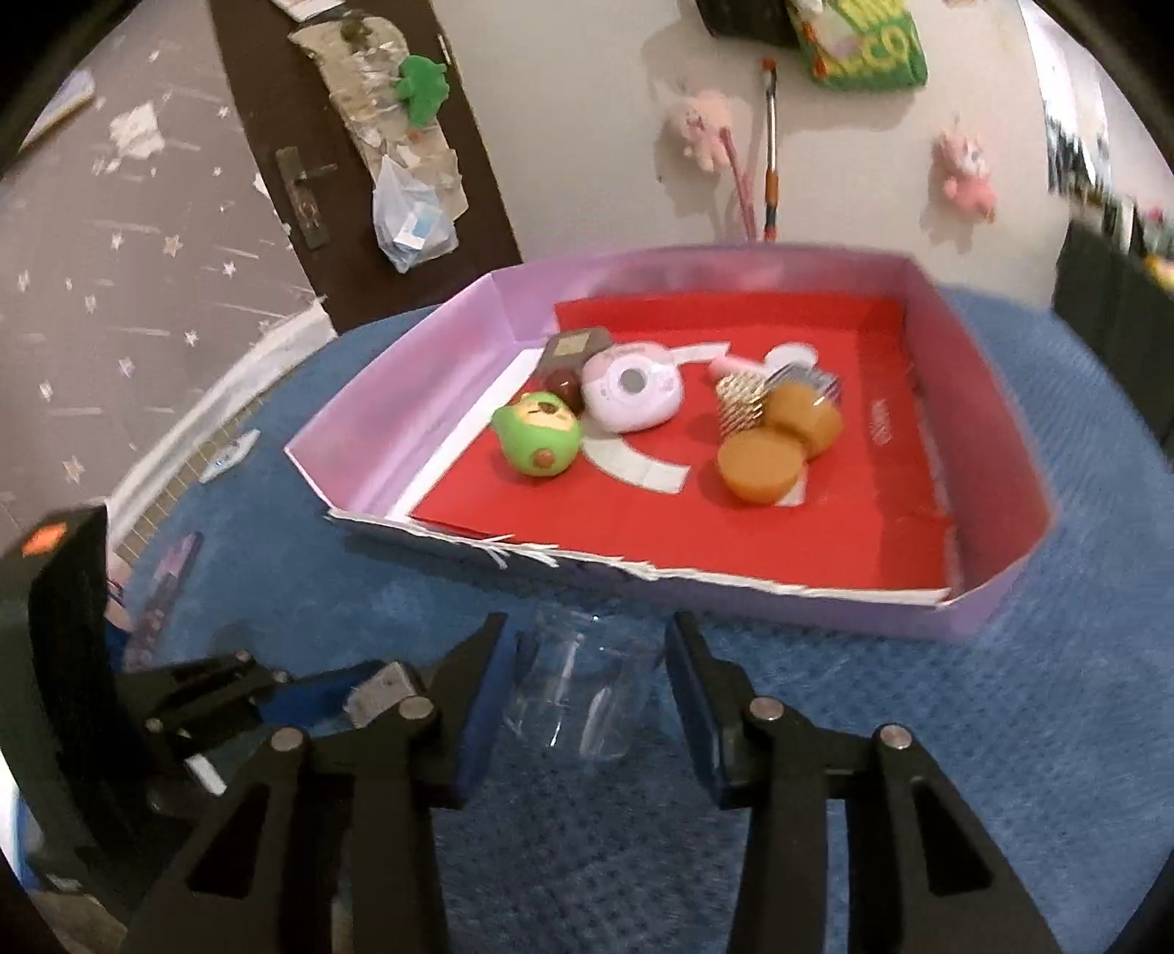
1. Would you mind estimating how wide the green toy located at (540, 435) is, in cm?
Somewhere near 3.9 centimeters.
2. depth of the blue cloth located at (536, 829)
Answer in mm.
Around 118 millimeters.
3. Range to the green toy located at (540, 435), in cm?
The camera is 20.6 centimeters from the green toy located at (540, 435).
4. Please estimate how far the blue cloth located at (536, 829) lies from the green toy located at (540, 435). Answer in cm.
About 16.3 centimeters.
